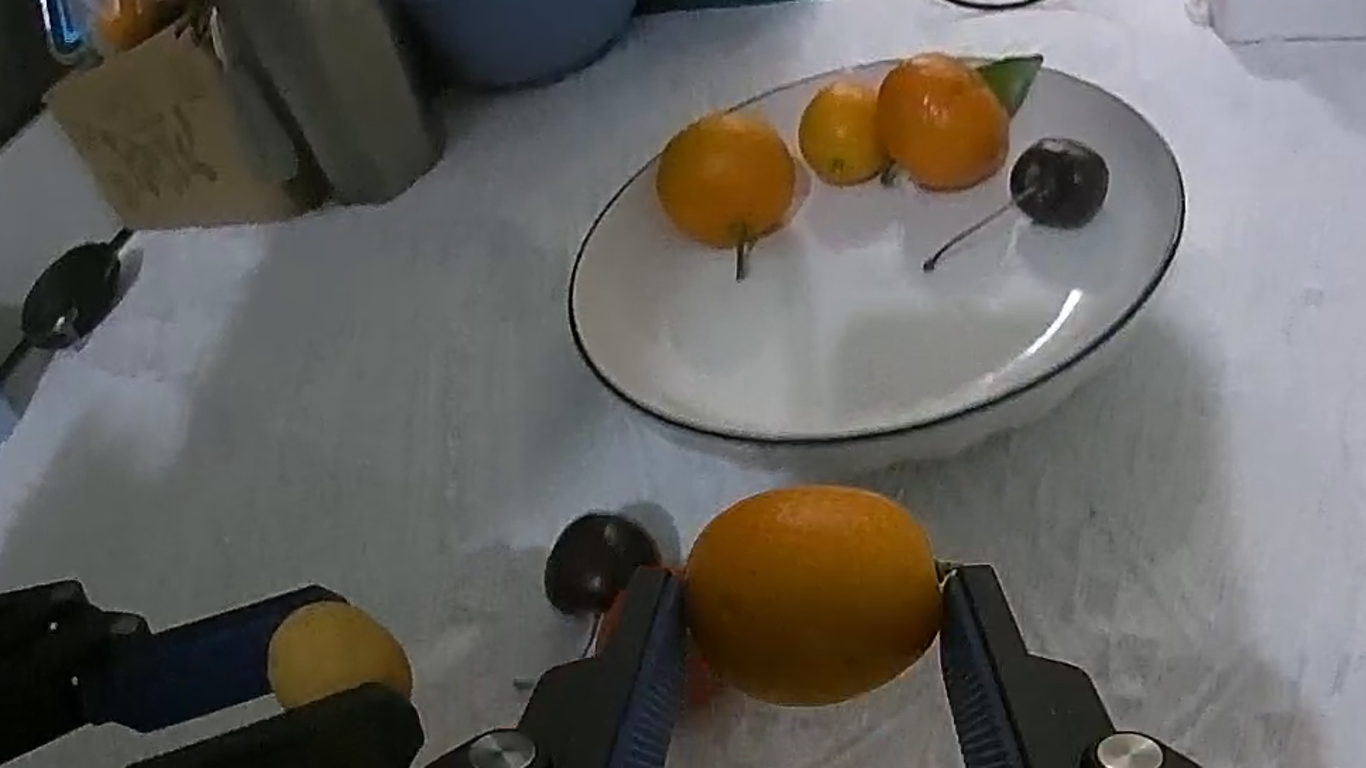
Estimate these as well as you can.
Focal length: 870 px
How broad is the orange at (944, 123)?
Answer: 4.5 cm, roughly.
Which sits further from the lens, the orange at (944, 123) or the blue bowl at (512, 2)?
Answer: The blue bowl is more distant.
